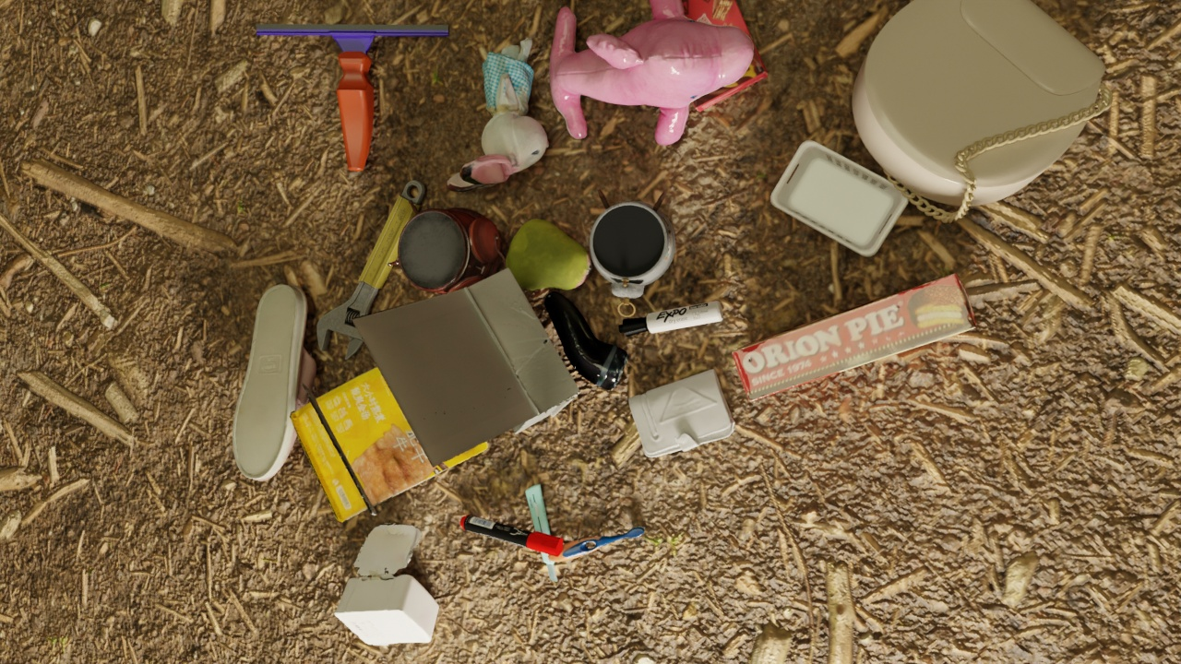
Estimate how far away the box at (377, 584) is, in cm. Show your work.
Opposite edges: (386, 525), (386, 646)
Physical span across the line of sight ~ 16.3 cm
Span in pixels = 646 - 525 = 121 px
Focal length ~ 850 px
Depth = focal length * physical span / span in pixels = 850 * 16.3 / 121 = 114.5 cm
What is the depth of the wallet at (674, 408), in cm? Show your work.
Opposite edges: (637, 431), (725, 401)
Physical span across the line of sight ~ 11.1 cm
Span in pixels = sqrt((725 - 637)**2 + (431 - 401)**2) = 93 px
Depth = focal length * physical span / span in pixels = 850 * 11.1 / 93 = 101.5 cm
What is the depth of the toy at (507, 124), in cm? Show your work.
Opposite edges: (530, 38), (486, 185)
Physical span across the line of sight ~ 18.9 cm
Span in pixels = sqrt((530 - 486)**2 + (185 - 38)**2) = 153 px
Depth = focal length * physical span / span in pixels = 850 * 18.9 / 153 = 105.0 cm
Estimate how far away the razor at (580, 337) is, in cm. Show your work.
Opposite edges: (543, 303), (622, 376)
Physical span across the line of sight ~ 13.1 cm
Span in pixels = sqrt((622 - 543)**2 + (376 - 303)**2) = 108 px
Depth = focal length * physical span / span in pixels = 850 * 13.1 / 108 = 103.1 cm
